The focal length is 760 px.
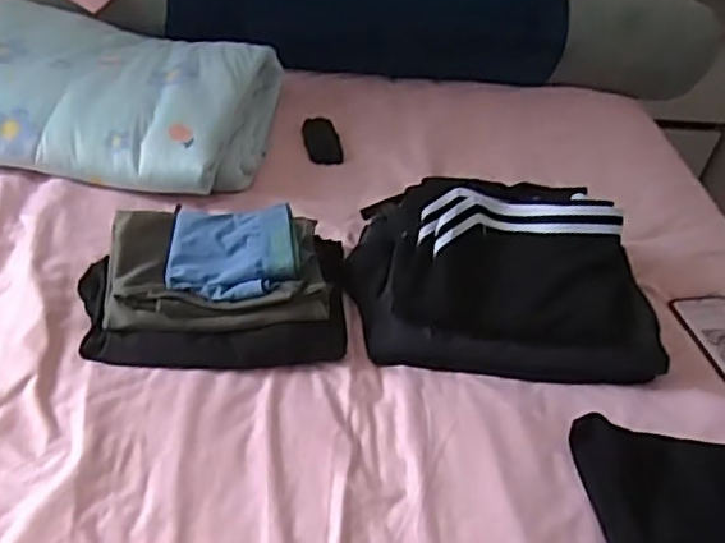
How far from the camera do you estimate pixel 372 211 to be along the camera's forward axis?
1013 mm

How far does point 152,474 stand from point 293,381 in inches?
7.25

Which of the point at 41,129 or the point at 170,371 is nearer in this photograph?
the point at 170,371

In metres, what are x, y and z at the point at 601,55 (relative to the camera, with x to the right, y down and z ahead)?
(0.419, -0.382, 1.390)

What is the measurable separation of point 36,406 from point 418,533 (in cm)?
36.8

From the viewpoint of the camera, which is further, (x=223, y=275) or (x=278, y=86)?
(x=278, y=86)

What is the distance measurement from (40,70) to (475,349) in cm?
71.7

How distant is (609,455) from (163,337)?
44.9 centimetres

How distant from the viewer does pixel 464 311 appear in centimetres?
83.0

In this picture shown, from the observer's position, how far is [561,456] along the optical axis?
0.75 meters

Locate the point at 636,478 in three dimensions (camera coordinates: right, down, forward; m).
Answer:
(0.241, 0.185, 0.696)

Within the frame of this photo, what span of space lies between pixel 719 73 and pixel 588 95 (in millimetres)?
797

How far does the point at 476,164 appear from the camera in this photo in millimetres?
1162

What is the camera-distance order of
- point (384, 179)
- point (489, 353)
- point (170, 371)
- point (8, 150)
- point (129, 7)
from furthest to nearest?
1. point (129, 7)
2. point (384, 179)
3. point (8, 150)
4. point (489, 353)
5. point (170, 371)

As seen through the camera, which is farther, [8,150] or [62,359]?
[8,150]

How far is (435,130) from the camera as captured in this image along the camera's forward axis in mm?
1239

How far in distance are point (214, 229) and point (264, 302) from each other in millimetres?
121

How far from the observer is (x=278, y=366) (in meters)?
0.80

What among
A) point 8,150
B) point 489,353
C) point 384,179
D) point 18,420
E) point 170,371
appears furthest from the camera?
point 384,179

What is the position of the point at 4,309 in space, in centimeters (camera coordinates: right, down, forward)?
(-38.4, 4.1, 77.8)

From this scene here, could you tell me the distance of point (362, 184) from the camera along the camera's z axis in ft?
3.64

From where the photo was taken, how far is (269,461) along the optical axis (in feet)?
2.27

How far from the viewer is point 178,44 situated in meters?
1.17
